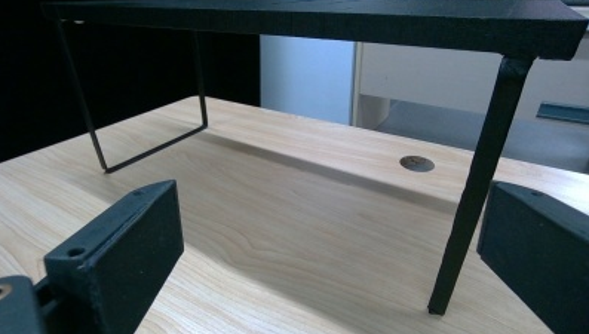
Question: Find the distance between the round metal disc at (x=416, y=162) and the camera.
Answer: I'd say 17 inches.

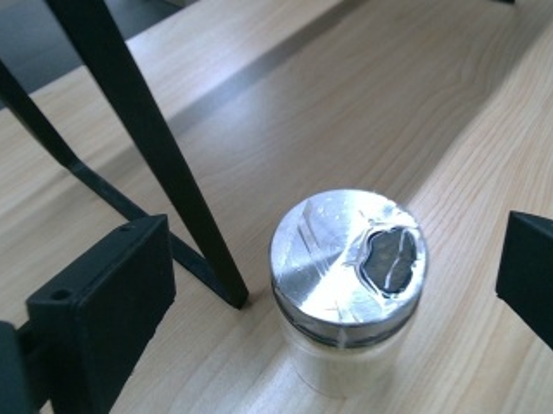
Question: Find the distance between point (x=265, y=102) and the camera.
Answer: I'd say 15 inches.

